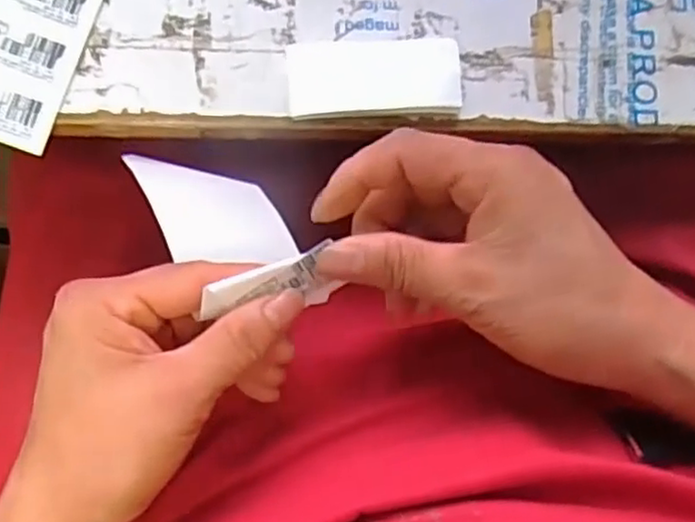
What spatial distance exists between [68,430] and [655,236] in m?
0.31

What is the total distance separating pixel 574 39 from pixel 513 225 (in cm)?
13.7

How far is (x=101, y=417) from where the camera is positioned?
23.0cm

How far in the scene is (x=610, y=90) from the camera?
32.8 centimetres

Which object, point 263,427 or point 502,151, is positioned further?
point 263,427

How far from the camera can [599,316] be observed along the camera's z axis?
23.2 centimetres

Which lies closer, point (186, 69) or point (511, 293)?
point (511, 293)

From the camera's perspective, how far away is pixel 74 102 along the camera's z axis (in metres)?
0.29

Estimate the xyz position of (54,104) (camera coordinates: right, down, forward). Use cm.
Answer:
(-12.5, -6.7, 28.9)

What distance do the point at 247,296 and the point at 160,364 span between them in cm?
4.2

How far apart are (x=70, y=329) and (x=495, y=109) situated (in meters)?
0.21

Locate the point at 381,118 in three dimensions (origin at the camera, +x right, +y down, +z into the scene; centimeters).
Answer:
(1.5, -6.5, 31.2)

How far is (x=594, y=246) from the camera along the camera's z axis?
0.24 m

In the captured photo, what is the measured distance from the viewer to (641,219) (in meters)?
0.38

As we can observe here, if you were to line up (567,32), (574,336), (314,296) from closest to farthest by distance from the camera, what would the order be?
(574,336)
(314,296)
(567,32)

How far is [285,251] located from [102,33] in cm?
12.4

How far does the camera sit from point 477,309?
0.24 m

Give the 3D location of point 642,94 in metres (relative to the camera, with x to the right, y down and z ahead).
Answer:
(0.143, -0.081, 0.329)

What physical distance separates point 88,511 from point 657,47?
321 mm

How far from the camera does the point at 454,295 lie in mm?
246

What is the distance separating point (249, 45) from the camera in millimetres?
305

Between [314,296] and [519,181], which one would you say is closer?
[519,181]

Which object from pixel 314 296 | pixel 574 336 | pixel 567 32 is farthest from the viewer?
pixel 567 32
